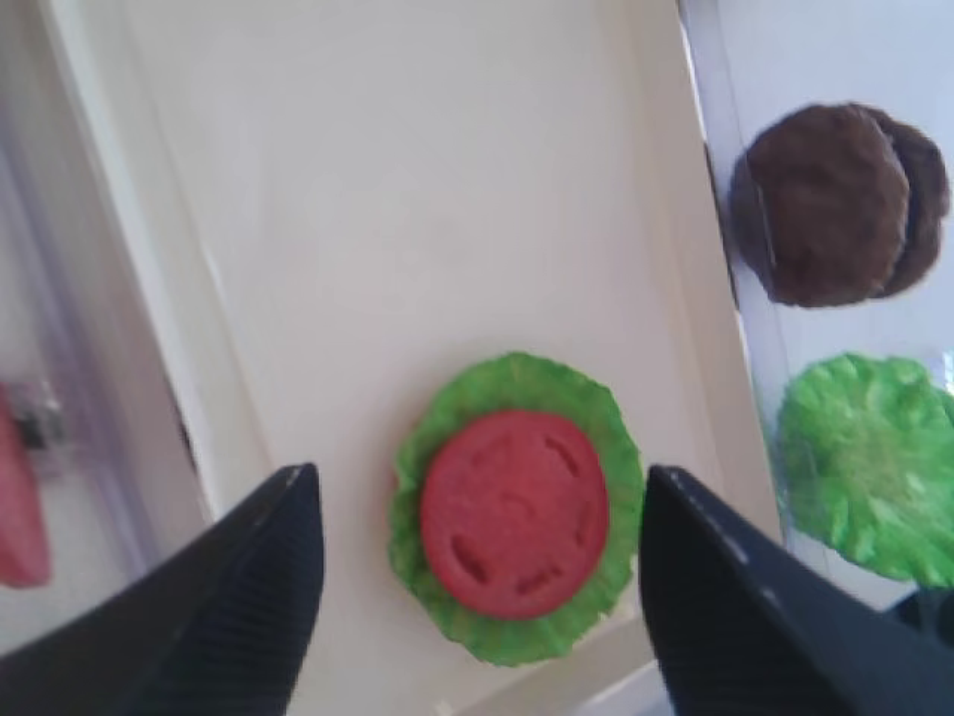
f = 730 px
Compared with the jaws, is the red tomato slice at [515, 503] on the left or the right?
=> right
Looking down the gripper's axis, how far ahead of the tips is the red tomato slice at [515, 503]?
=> around 13.9 centimeters
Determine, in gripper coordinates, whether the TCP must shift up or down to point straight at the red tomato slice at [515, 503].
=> down
